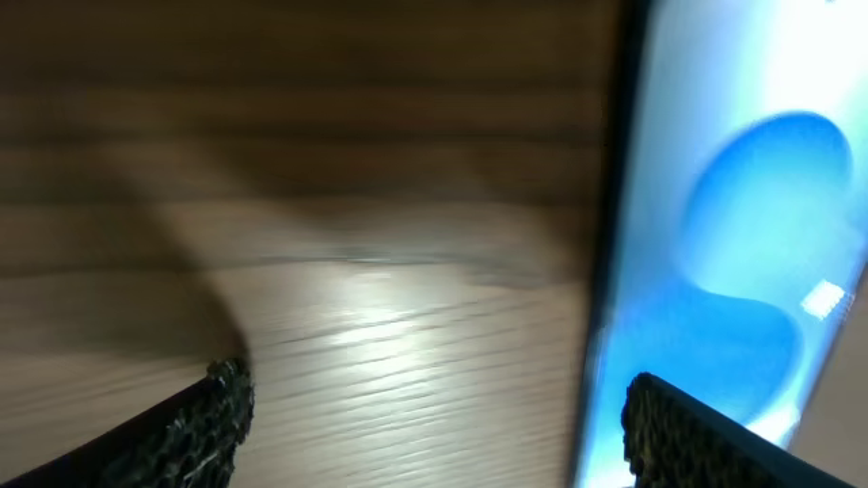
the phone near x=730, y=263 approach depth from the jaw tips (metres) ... 0.021
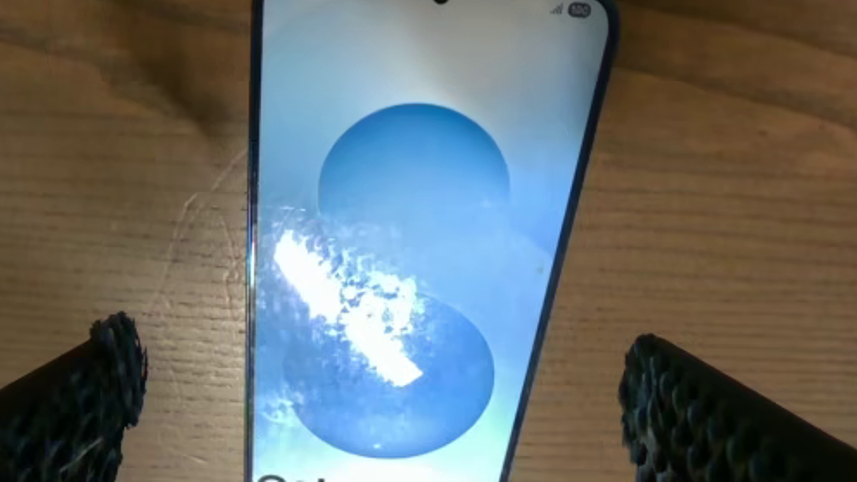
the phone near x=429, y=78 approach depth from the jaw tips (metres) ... 0.044
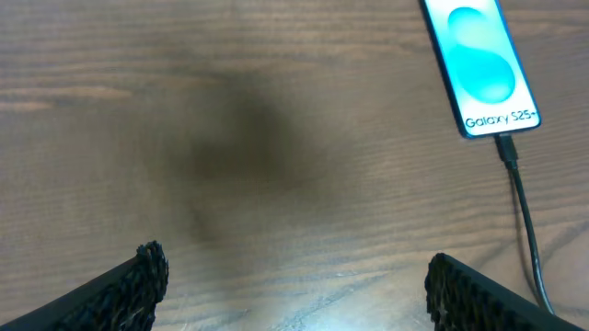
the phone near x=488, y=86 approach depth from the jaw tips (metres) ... 0.201
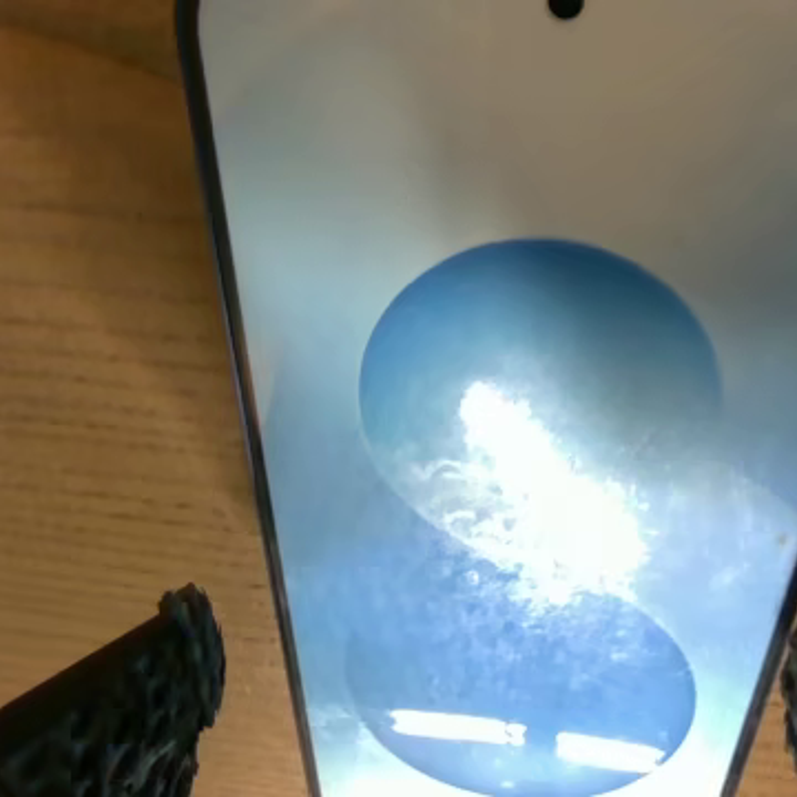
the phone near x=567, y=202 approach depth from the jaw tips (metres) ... 0.006
